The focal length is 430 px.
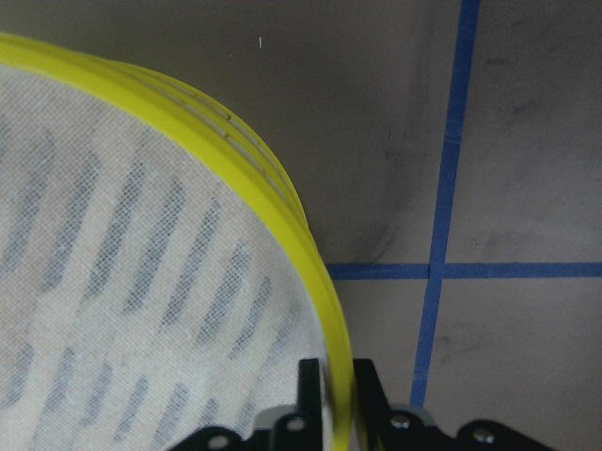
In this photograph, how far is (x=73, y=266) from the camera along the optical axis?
0.155 m

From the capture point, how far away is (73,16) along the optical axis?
0.661 feet

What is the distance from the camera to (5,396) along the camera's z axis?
164mm

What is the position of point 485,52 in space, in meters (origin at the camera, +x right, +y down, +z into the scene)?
(0.095, -0.091, 0.230)

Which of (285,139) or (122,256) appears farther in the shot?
(285,139)

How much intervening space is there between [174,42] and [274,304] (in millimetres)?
138

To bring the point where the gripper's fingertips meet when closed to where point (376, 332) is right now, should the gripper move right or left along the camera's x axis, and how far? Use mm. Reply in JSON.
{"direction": "right", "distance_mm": 32}

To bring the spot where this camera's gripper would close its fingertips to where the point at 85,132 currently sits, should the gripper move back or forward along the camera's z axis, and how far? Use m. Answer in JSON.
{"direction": "back", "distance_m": 0.022}

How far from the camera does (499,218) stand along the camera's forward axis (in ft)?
0.846

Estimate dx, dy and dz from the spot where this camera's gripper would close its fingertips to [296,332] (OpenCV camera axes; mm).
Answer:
(-15, -19, 3)

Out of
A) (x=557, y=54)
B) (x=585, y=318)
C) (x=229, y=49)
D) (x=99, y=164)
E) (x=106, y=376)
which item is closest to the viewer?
(x=99, y=164)

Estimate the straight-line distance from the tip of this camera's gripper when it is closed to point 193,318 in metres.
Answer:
0.059

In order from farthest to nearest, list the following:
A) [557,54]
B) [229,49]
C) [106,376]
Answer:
[557,54], [229,49], [106,376]

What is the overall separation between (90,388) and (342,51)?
0.191 meters

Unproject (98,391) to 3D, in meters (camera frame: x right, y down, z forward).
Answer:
(-0.081, 0.066, 0.169)

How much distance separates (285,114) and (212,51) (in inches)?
1.84

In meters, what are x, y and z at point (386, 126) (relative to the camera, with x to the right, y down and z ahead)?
(0.043, -0.052, 0.234)

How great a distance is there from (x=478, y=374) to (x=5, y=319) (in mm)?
266

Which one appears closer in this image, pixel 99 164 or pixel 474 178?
pixel 99 164

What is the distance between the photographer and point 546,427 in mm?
308

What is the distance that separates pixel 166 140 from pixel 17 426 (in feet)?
0.420

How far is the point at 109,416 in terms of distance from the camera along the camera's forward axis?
17.1cm

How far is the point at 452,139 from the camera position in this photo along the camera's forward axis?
241 mm

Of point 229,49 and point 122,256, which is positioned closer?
point 122,256

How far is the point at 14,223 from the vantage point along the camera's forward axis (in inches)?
5.82

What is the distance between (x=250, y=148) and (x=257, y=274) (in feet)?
0.152

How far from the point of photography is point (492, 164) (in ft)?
0.814
